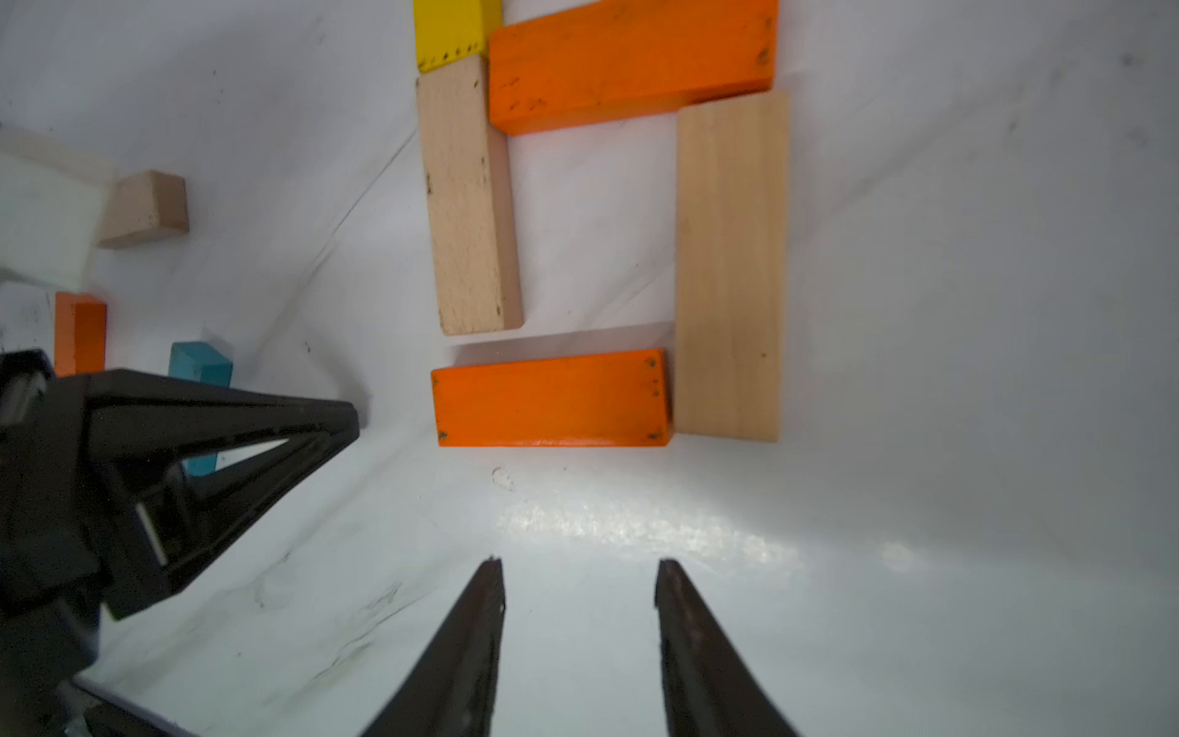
The orange bottom bar located at (x=552, y=398) — how wide is it in reality? Answer: It's about 2.9 cm across.
